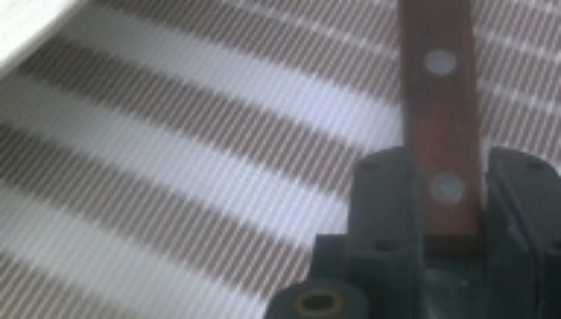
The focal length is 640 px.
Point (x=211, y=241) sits 116 millimeters from the camera.
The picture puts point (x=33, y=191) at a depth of 128 millimeters.
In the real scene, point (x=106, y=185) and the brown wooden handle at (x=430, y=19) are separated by 67 millimeters, point to point.
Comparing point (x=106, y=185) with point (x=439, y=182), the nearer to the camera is point (x=439, y=182).
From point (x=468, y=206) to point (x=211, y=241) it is 49 millimeters.
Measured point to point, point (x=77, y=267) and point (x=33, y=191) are 19 millimeters apart.
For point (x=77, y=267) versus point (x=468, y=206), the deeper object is point (x=77, y=267).
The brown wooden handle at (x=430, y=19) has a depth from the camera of 107 millimeters.
